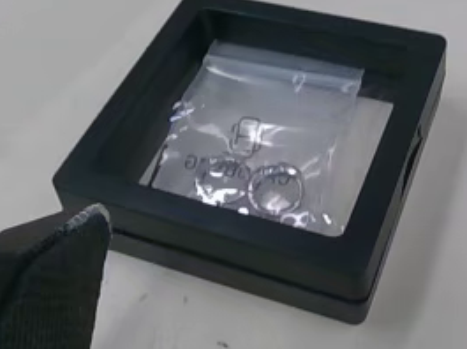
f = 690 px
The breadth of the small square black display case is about 6.9 centimeters.
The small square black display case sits 12.8 centimeters from the camera.
